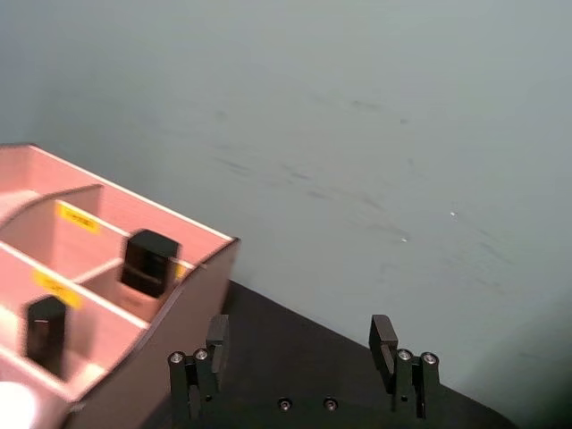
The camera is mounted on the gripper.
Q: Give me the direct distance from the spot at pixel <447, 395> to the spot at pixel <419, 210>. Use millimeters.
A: 227 mm
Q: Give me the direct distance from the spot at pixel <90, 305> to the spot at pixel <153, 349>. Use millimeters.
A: 58 mm
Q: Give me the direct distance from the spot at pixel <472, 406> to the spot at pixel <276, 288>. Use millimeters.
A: 282 mm
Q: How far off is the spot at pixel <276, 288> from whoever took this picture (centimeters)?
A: 51.1 cm
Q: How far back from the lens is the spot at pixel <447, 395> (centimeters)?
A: 42.2 cm
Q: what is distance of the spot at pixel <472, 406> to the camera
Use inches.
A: 16.4 in
